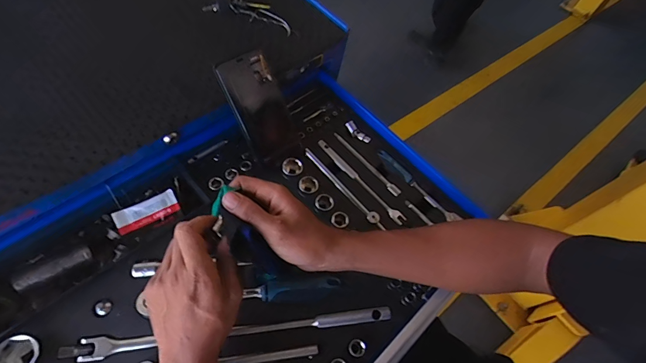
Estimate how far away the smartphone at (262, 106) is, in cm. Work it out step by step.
Edge pixels: (236, 57), (283, 157)
Physical size across the line of sight ~ 16.0 cm
Size in pixels = sqrt((283 - 236)**2 + (157 - 57)**2) = 110 px
Focal length ~ 360 px
Depth = focal length * physical size / size in pixels = 360 * 16.0 / 110 = 52.4 cm
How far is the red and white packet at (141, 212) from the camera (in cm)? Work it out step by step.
Edge pixels: (115, 225), (177, 198)
Physical size across the line of sight ~ 9.1 cm
Size in pixels = sqrt((177 - 115)**2 + (225 - 198)**2) = 68 px
Depth = focal length * physical size / size in pixels = 360 * 9.1 / 68 = 48.2 cm
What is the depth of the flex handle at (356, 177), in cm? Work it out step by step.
Edge pixels: (317, 142), (404, 223)
Physical size across the line of sight ~ 18.5 cm
Size in pixels = sqrt((404 - 317)**2 + (223 - 142)**2) = 119 px
Depth = focal length * physical size / size in pixels = 360 * 18.5 / 119 = 56.0 cm
